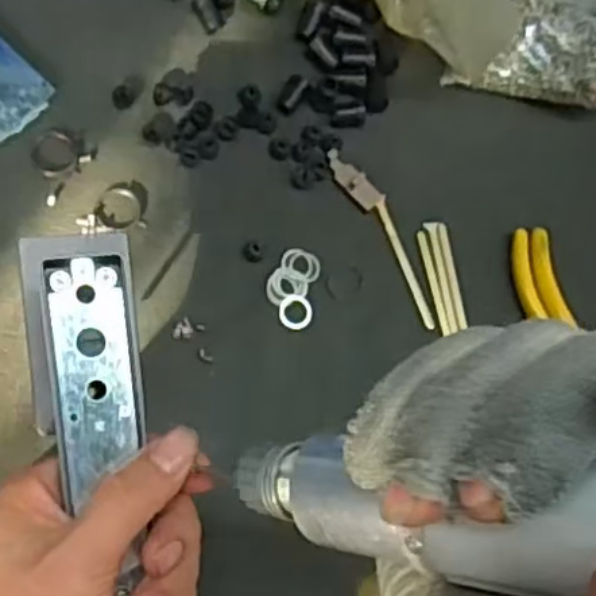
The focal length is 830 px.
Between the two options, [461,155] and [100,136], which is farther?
[461,155]

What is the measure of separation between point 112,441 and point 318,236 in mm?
215

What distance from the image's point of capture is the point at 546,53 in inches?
20.60

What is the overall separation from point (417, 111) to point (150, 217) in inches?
6.86

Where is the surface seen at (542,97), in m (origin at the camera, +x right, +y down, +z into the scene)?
(0.141, -0.112, 0.537)

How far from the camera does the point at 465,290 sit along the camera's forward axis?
19.64 inches

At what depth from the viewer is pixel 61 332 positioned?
31.1 cm

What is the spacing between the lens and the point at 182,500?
0.306 m

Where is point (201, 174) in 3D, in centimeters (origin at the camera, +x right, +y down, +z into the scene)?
(-5.6, -6.7, 48.6)

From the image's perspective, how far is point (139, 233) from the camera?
0.465 metres

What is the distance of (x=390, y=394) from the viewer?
0.211 m

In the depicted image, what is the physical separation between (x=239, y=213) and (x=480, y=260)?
0.469 feet

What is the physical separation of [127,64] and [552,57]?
24.2 cm

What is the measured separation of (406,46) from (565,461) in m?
0.404

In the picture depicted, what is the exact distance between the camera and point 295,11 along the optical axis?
520 mm

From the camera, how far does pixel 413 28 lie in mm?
519

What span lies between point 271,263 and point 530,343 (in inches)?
11.50

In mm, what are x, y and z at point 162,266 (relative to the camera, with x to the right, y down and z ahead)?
(-76, -15, 463)

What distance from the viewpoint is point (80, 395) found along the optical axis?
310mm
